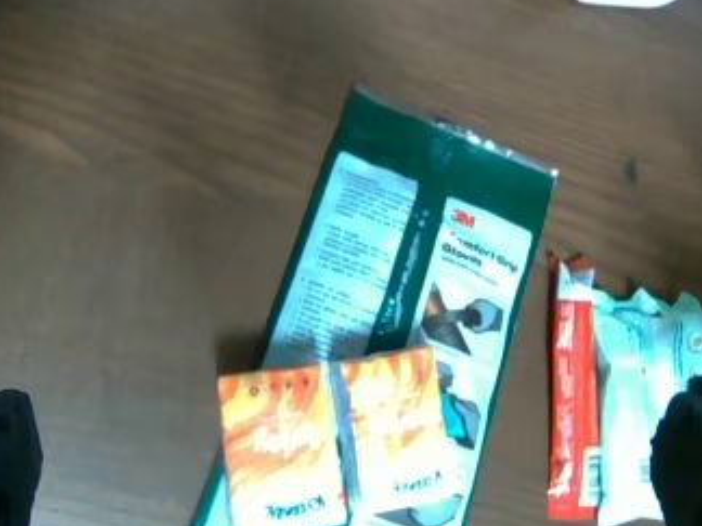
Tracing a straight line with your finger from the green packet at <406, 275> toward the red packet at <575, 477>, do you move left or right?

right

If this photo were flipped upside down, would the red packet at <575, 477> appear below the green packet at <406, 275>?

no

Sweeping your eyes across the image from left to right, which do you reach first, the green packet at <406, 275> or the red packet at <575, 477>?

the green packet

